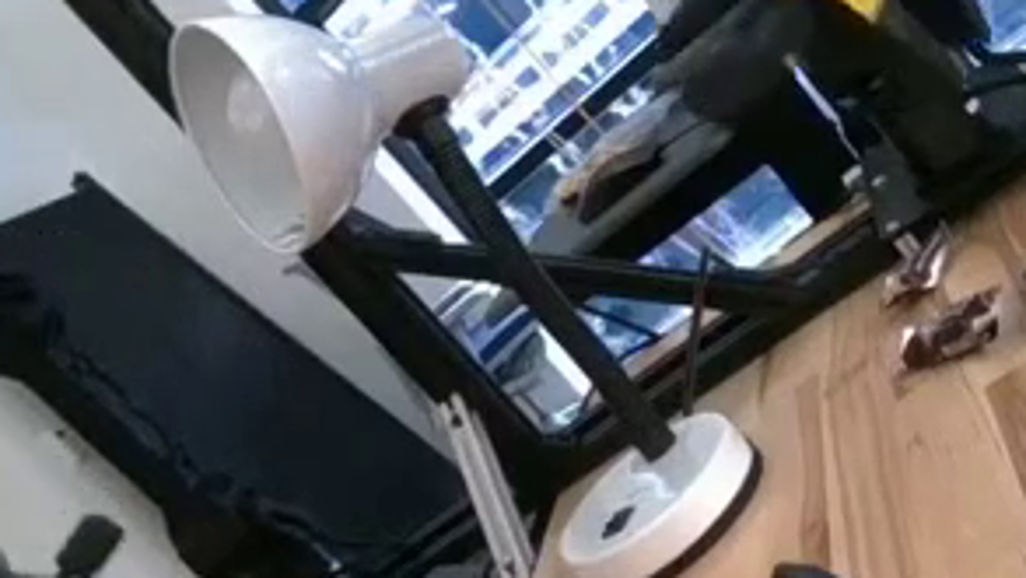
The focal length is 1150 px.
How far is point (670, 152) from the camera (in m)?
1.326
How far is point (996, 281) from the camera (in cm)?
60.5
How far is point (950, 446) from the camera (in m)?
0.504
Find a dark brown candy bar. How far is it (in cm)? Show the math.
Pixel: (947, 334)
Edges: (901, 359), (995, 312)
Apparent size = sqrt((995 - 901)**2 + (359 - 312)**2) = 105 px
Real size ~ 5.3 cm
Distance = focal length * real size / apparent size = 1150 * 5.3 / 105 = 58.0 cm
